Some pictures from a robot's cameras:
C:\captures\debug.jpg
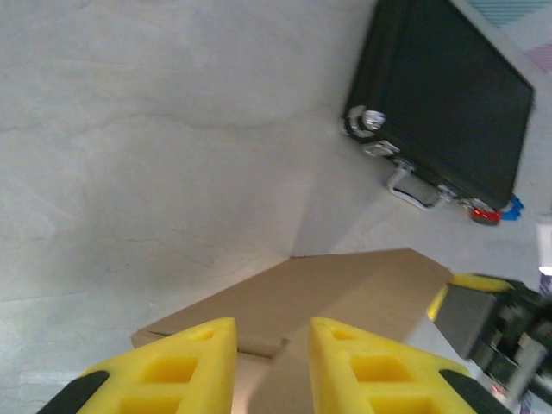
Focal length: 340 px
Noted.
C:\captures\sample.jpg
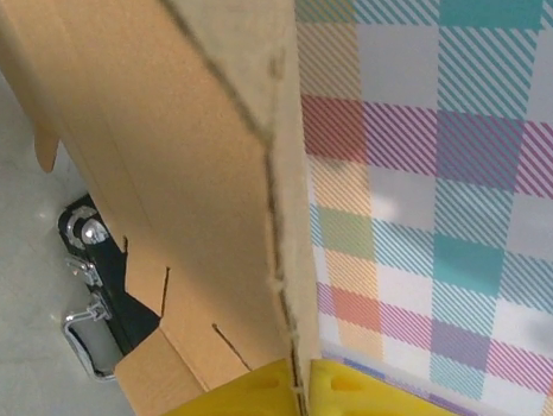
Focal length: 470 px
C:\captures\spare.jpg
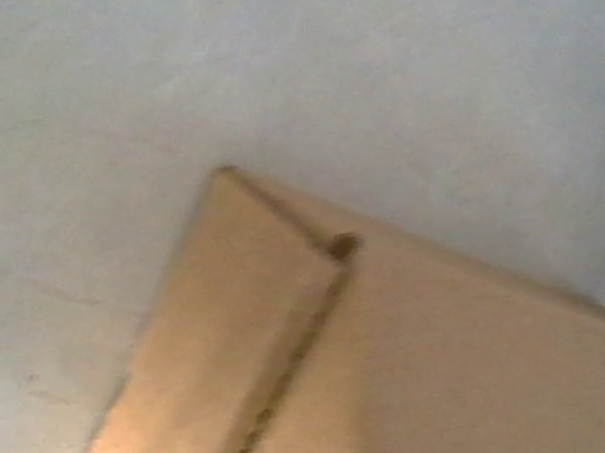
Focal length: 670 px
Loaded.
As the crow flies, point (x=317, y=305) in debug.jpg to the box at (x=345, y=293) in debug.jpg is 0.024 m.
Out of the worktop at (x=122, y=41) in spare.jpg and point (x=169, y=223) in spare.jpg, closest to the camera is the worktop at (x=122, y=41) in spare.jpg.
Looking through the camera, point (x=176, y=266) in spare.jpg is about 0.143 m away.
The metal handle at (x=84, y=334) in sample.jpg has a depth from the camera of 0.485 m.
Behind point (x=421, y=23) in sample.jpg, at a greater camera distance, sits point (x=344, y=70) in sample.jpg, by 0.080 m.
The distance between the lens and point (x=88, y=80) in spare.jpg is 0.116 m.
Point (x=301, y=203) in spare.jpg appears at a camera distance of 0.149 m.
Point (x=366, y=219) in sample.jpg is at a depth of 0.645 m.
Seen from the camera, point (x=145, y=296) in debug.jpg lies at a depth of 0.319 m.
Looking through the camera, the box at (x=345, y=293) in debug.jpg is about 0.209 m away.
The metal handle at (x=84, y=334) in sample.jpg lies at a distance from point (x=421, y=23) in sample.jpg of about 0.457 m.
